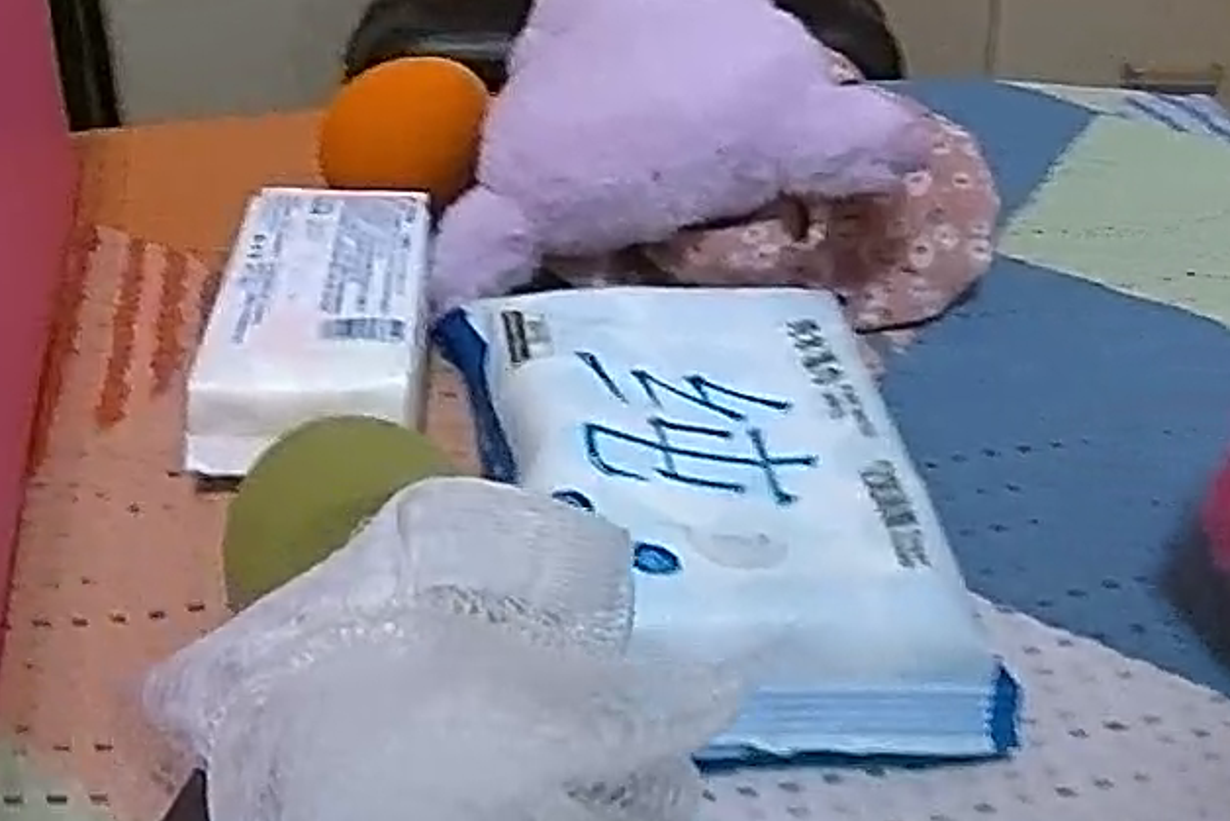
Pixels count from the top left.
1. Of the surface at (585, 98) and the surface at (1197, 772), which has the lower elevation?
the surface at (1197, 772)
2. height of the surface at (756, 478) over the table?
17mm
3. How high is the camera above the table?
155mm
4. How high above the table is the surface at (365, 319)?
20mm
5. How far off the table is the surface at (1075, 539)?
0mm
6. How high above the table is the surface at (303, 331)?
21mm
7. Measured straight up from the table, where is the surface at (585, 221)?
26mm
